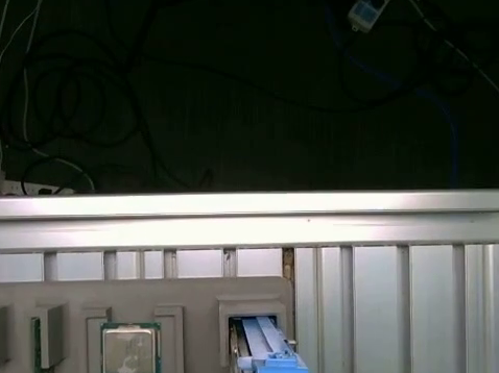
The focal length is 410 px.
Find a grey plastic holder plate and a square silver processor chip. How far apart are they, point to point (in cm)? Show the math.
Grey plastic holder plate: pixel (190, 307), depth ≈ 26.6 cm
Square silver processor chip: pixel (129, 349), depth ≈ 25.3 cm
Offset in the image plane ≈ 4.3 cm
Depth offset = 26.6 - 25.3 = 1.3 cm
Distance = √(offset in the image plane² + depth offset²) = √(4.3² + 1.3²) = 4.5 cm
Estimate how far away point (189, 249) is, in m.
0.275
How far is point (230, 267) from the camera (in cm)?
27.6
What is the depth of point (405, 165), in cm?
111.5
